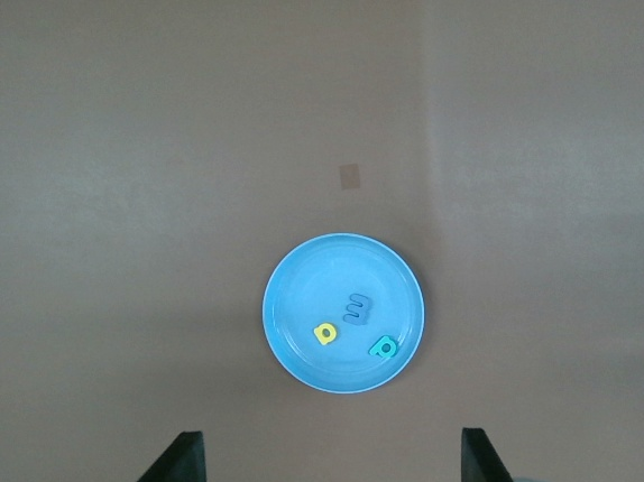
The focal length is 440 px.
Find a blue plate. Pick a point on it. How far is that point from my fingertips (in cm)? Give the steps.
Where the fingertips would meet: pixel (335, 438), depth ≈ 16.4 cm
Blue plate: pixel (342, 308), depth ≈ 54.8 cm
Ahead = object depth − fingertip depth = 54.8 − 16.4 = 38.4 cm
Right of the fingertips ≈ -1.5 cm
Down from the fingertips ≈ -1.8 cm
Total distance = √(ahead² + right² + down²) = √(38.4² + (-1.5)² + (-1.8)²) = 38.5 cm
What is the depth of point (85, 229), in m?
0.565
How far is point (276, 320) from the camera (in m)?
0.545
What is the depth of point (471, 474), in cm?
13.4
